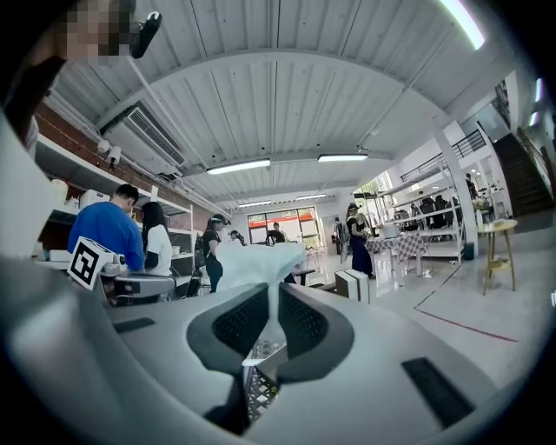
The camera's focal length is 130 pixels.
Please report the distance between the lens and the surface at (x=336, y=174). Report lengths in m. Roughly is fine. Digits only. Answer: 3.9
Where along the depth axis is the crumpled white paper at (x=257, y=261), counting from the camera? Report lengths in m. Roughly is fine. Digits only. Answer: 0.1
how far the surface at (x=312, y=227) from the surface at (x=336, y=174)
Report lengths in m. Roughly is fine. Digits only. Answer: 2.1
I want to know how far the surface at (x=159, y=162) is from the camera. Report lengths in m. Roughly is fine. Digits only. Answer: 1.7
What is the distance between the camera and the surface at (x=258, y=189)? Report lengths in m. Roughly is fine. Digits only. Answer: 4.5
